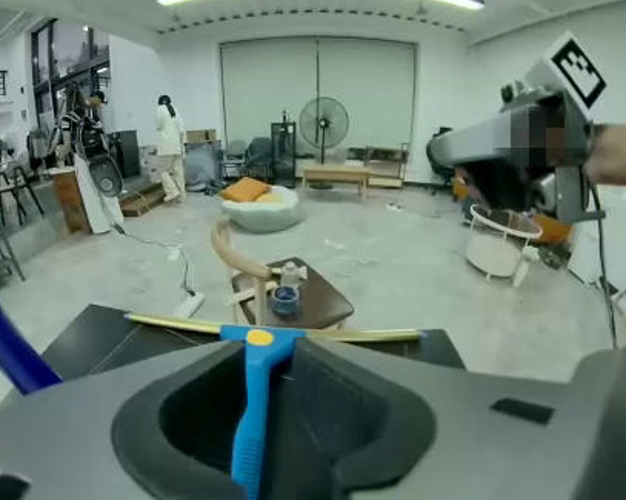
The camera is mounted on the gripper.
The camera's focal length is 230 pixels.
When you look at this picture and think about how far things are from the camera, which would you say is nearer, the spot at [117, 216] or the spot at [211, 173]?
The spot at [117, 216] is nearer.
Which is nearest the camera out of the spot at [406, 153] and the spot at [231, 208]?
Should be the spot at [231, 208].
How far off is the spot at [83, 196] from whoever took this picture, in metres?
Close to 1.70 m.
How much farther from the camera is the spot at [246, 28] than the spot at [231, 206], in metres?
Looks like 0.68 m.
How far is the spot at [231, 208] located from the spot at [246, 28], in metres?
About 3.44 m.
